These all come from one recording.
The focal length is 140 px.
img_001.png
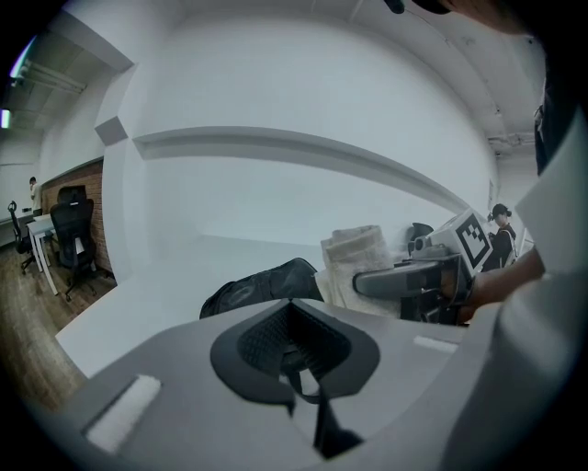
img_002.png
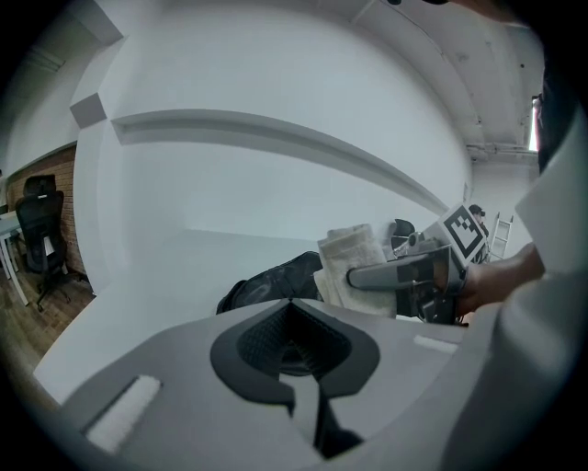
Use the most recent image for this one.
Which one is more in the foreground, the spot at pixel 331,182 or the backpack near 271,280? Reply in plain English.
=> The backpack near 271,280 is nearer the lens.
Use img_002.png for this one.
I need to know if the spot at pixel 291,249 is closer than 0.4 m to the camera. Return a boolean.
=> false
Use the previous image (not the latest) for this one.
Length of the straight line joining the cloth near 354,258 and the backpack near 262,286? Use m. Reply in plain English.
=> I get 0.297 m.
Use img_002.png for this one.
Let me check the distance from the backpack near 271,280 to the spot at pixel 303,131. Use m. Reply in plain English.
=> 0.875 m
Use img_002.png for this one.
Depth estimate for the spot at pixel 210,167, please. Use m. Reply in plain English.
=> About 0.764 m from the camera.
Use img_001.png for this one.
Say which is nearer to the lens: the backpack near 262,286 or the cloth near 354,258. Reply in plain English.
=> I'd say the cloth.
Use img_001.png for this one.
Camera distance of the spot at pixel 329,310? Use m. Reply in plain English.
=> Estimated at 0.084 m.
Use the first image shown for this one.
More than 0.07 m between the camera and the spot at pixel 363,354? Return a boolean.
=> false
